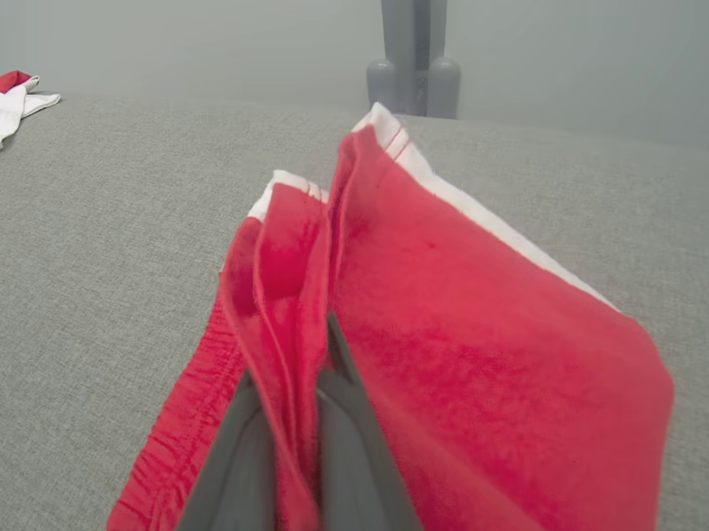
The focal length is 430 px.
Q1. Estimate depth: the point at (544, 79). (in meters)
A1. 0.492 m

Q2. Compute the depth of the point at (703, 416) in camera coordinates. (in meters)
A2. 0.169 m

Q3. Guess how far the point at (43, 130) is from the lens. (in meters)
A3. 0.339 m

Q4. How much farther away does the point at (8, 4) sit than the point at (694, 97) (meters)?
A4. 0.152 m

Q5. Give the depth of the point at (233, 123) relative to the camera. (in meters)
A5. 0.312 m

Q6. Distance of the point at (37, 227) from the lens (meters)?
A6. 0.255 m

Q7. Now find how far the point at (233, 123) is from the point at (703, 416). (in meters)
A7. 0.306 m

